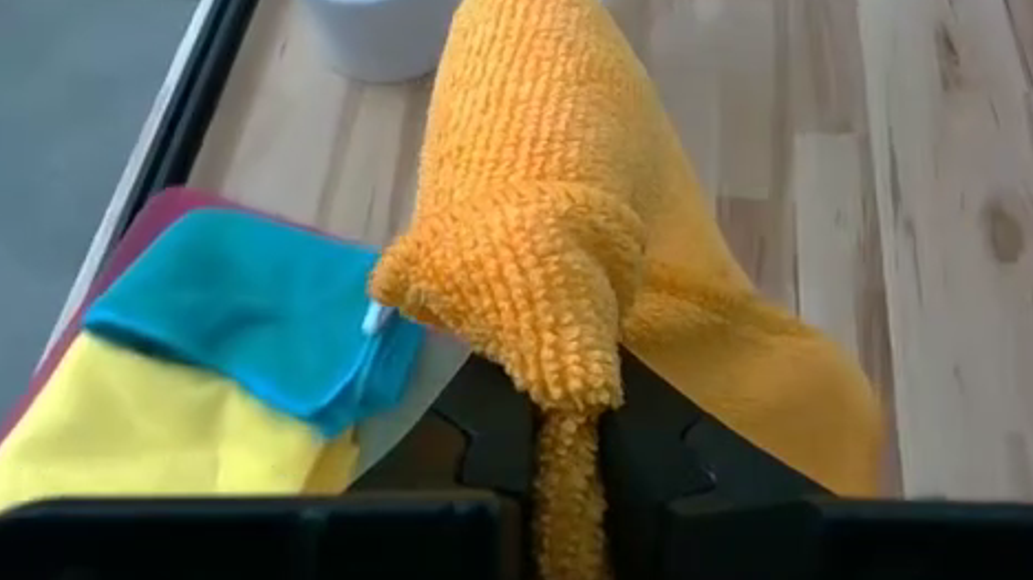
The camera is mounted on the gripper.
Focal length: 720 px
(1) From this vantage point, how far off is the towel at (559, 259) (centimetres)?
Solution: 9.0 cm
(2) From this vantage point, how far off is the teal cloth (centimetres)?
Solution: 33.7 cm
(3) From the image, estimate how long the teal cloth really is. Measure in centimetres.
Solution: 13.9 cm
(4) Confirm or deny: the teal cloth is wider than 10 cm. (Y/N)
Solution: N
